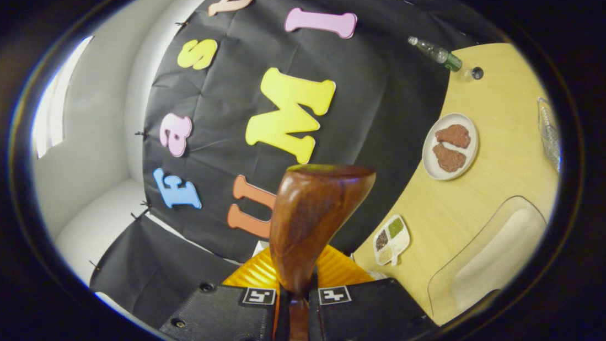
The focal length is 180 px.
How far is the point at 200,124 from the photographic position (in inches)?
27.22

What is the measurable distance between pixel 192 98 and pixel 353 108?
0.732 m

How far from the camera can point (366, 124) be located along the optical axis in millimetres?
587

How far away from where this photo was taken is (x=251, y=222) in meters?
0.756

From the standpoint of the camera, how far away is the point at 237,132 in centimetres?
69.3

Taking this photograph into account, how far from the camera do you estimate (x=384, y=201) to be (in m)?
0.653

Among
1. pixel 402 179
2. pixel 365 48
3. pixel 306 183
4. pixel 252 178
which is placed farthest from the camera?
pixel 252 178

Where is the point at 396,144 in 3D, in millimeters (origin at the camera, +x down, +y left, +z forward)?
(-106, -348, 587)

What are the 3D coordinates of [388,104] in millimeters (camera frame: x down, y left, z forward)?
(-267, -312, 544)

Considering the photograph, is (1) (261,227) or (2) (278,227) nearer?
(2) (278,227)

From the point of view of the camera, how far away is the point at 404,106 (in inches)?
21.03

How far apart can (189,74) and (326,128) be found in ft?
2.454

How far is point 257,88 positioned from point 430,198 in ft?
2.486

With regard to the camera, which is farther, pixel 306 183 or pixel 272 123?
pixel 272 123

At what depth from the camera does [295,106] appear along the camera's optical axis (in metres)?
0.621

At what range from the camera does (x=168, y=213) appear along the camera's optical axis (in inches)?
30.91

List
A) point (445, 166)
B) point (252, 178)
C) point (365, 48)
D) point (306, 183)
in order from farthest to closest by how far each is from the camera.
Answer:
point (252, 178) > point (365, 48) > point (445, 166) > point (306, 183)

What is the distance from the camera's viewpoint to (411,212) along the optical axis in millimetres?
488

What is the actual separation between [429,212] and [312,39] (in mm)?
782

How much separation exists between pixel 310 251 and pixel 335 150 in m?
0.595

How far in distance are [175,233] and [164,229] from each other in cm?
7.4

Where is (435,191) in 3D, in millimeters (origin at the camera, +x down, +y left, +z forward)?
(71, -392, 408)
